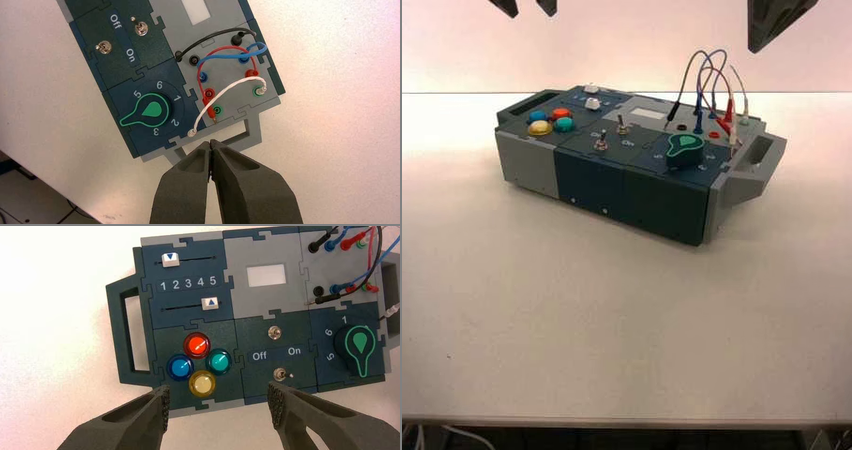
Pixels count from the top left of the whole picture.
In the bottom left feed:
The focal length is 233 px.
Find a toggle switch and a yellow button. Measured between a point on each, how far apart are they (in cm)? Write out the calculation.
Toggle switch: pixel (281, 375), depth ≈ 29.4 cm
Yellow button: pixel (203, 384), depth ≈ 26.7 cm
Difference in the image plane ≈ 9.8 cm
Depth difference = 29.4 - 26.7 = 2.7 cm
Total distance = sqrt(difference in the image plane^2 + depth difference^2) = sqrt(9.8^2 + 2.7^2) = 10.2 cm
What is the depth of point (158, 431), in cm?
11.3
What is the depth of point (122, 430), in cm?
7.4
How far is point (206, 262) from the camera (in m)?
0.277
